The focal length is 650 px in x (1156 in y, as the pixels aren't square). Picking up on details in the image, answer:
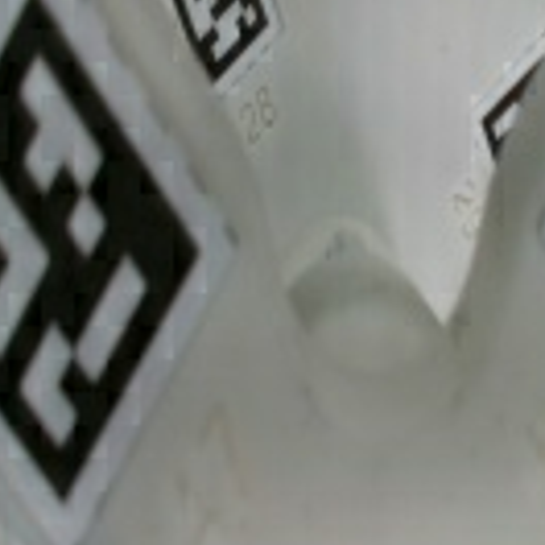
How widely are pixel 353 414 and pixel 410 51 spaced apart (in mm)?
120

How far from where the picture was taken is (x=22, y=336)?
0.212 feet

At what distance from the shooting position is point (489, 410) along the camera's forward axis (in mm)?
64

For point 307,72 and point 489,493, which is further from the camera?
point 307,72

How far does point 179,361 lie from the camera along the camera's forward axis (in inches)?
2.50

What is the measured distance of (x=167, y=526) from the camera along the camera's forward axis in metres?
0.065

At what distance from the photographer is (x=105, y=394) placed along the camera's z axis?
0.065 metres

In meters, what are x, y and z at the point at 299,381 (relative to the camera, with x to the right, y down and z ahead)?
(0.003, 0.006, 0.064)

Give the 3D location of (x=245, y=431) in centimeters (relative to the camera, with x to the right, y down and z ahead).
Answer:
(-0.3, 0.9, 6.5)

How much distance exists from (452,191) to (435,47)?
0.023 m

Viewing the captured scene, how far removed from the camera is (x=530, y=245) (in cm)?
6.0

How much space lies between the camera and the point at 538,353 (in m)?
0.063

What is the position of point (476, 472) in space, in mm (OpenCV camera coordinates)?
(21, 12, 65)

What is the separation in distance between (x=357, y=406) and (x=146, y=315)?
21mm

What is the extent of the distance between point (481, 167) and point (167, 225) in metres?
0.133

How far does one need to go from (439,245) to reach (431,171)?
0.039ft

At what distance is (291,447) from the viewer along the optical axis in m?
0.065

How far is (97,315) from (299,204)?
0.388 ft

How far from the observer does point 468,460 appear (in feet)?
0.214

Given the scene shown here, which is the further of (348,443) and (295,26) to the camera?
(295,26)
